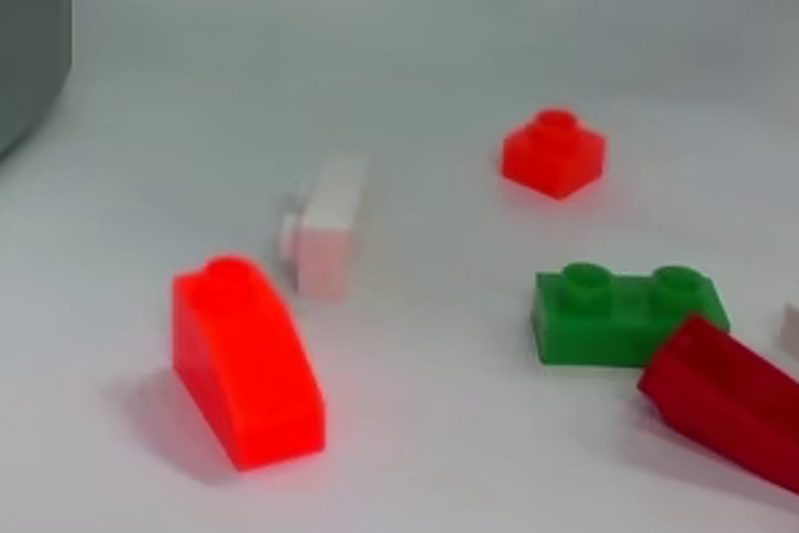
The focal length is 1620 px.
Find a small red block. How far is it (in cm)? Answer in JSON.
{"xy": [552, 153], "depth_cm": 34.3}
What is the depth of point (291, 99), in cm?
38.5
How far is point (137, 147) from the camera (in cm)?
36.5
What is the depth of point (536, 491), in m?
0.261
